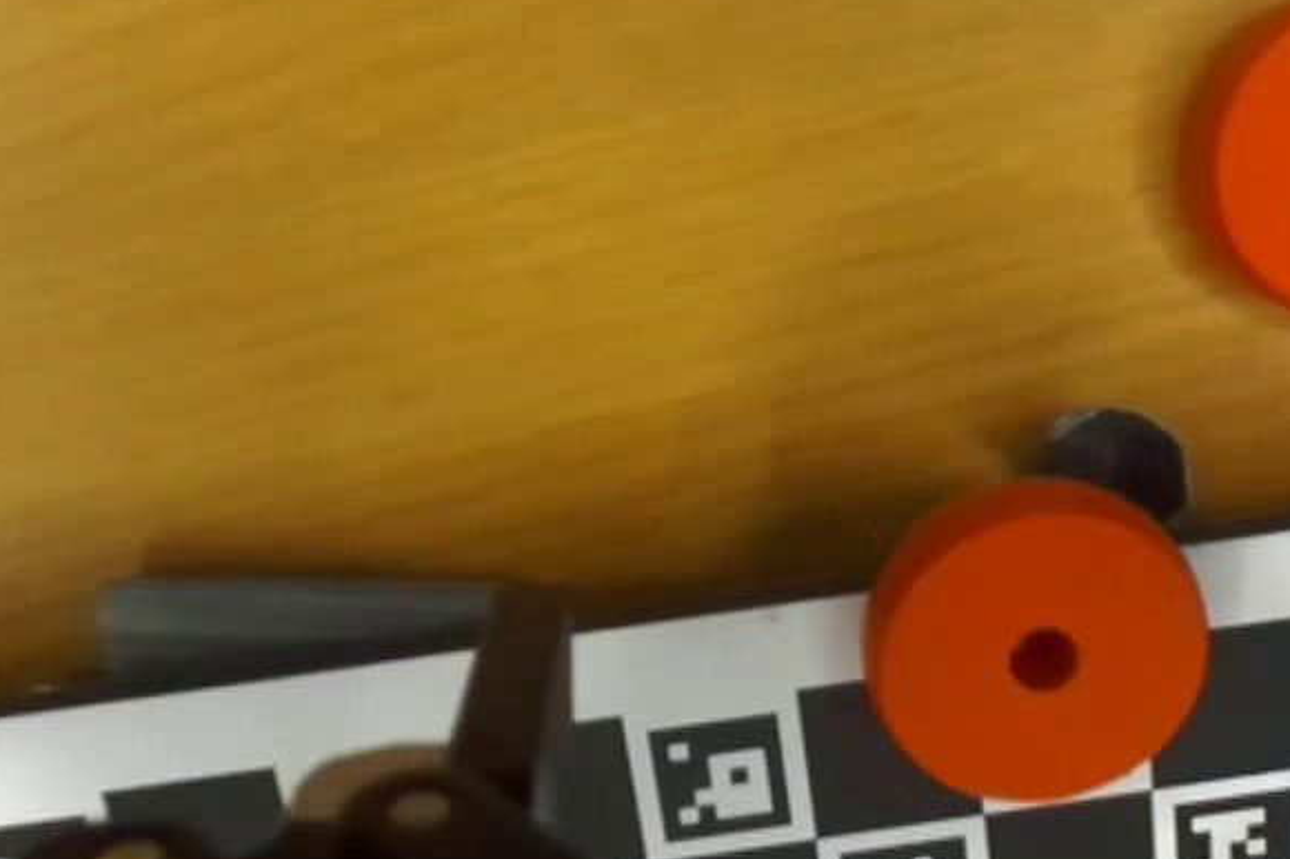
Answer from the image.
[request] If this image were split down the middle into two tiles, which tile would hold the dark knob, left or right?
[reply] Right
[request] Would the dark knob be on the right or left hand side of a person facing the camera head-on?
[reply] Left
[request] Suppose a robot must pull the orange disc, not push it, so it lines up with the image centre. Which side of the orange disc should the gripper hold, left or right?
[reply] Left
